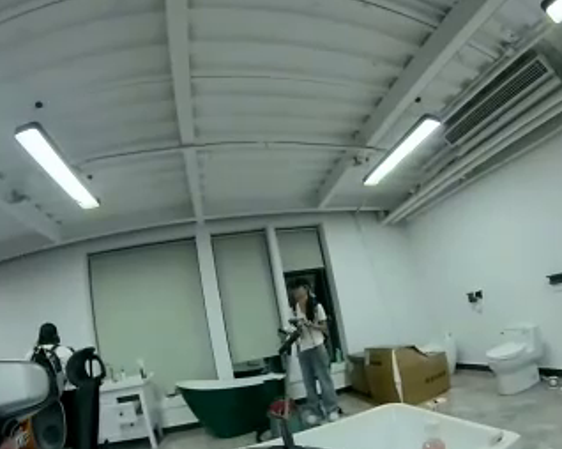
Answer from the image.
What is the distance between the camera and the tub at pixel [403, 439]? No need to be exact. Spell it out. three feet
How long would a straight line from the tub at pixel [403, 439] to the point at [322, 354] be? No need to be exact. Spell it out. five feet
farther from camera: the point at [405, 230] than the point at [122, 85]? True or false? true
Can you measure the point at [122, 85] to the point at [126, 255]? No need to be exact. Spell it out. eight feet
